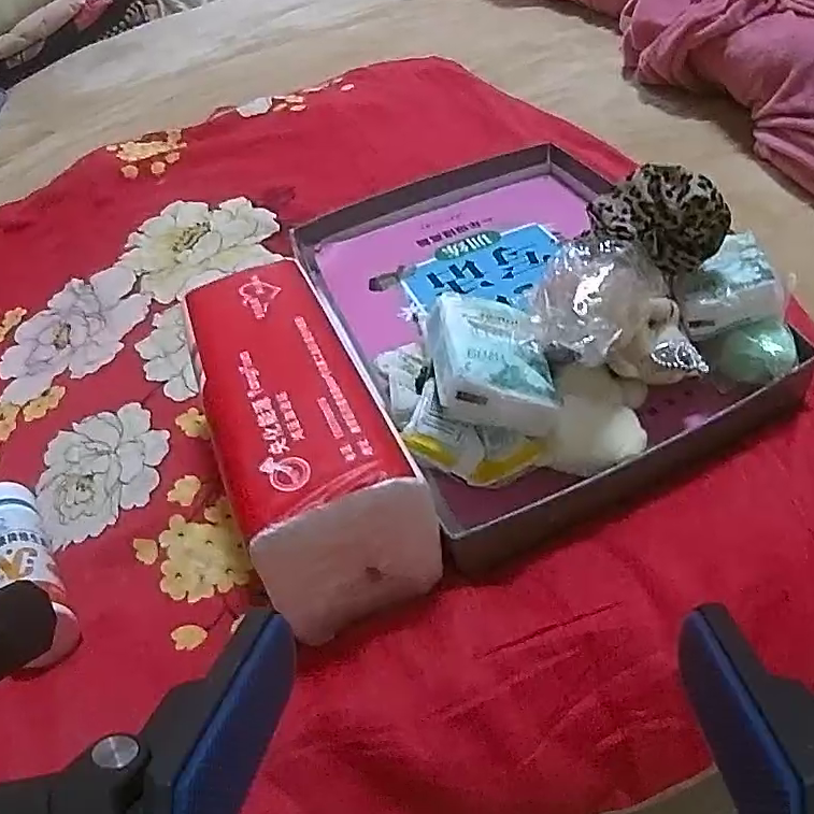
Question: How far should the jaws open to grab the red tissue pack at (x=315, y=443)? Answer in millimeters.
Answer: 71 millimeters.

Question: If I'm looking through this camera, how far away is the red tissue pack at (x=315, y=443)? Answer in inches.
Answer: 9.9 inches.

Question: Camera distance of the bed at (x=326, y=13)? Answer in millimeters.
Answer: 1071 millimeters.

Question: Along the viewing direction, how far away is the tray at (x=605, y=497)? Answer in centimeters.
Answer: 30.7 centimeters.

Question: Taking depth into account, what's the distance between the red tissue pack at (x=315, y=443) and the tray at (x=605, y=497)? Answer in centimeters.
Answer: 13.7 centimeters.

